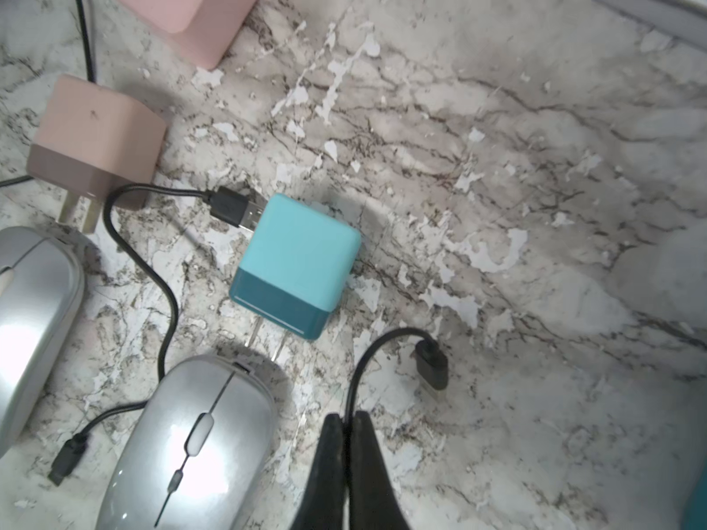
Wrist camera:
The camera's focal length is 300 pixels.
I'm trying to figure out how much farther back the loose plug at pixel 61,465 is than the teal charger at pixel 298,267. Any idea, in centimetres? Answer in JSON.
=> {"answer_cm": 2.5}
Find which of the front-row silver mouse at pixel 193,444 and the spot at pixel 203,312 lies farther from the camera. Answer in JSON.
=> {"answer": "spot at pixel 203,312"}
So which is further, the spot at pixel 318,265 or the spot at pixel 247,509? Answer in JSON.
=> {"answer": "spot at pixel 247,509"}
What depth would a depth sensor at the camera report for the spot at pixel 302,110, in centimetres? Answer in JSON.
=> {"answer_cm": 14.1}
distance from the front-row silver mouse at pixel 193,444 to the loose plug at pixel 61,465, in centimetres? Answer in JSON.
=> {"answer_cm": 8.4}
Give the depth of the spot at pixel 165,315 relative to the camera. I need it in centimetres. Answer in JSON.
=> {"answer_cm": 14.3}
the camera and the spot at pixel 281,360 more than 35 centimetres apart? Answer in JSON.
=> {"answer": false}
